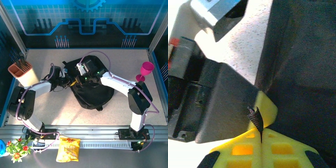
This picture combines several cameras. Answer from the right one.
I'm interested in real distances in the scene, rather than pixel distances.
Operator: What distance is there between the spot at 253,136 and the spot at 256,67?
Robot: 19.1 cm
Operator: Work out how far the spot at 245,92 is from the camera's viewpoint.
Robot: 10.4 cm
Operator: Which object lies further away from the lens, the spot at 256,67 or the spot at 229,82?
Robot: the spot at 256,67
